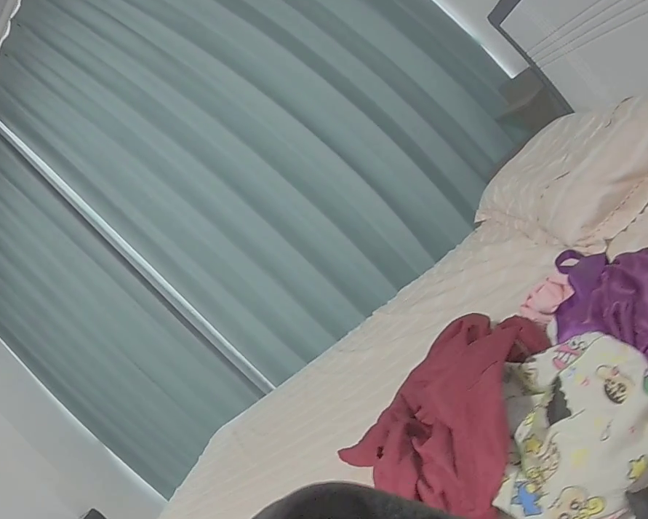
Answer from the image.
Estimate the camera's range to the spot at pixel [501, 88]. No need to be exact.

around 1.5 metres

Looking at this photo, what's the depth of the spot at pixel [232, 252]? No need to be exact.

around 1.8 metres

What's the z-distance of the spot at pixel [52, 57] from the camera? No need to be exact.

around 1.7 metres

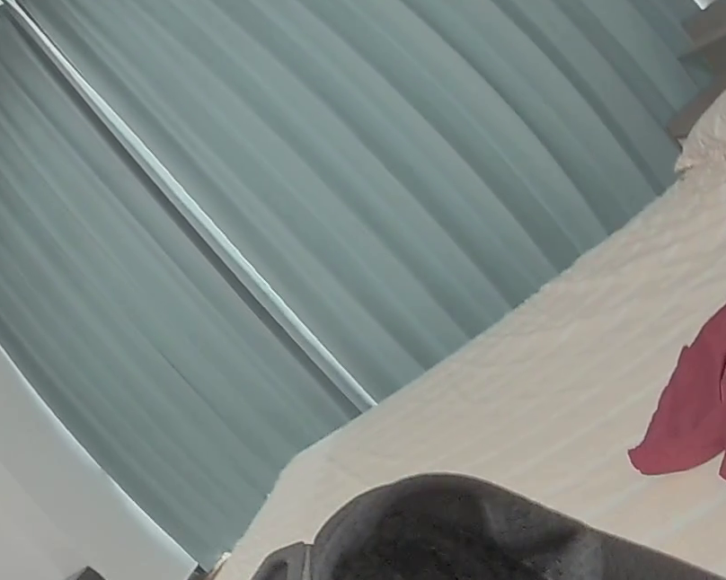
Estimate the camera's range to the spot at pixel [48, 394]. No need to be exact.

around 2.2 metres

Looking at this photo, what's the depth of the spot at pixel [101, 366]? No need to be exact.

around 2.1 metres

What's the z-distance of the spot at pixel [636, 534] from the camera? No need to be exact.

around 0.4 metres

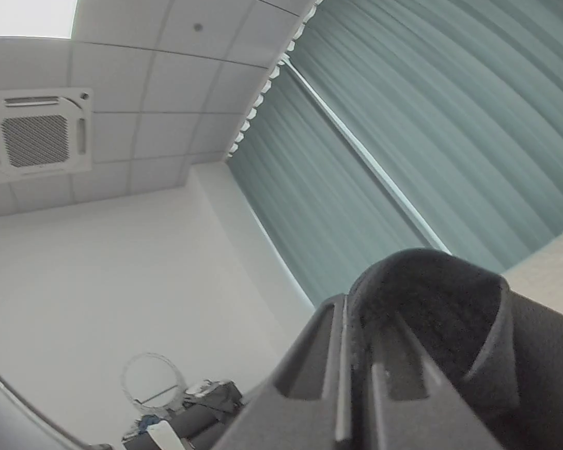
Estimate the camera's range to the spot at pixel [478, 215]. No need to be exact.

around 1.4 metres

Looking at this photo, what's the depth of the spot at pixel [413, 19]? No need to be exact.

around 1.3 metres

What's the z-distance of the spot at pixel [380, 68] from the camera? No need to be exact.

around 1.6 metres

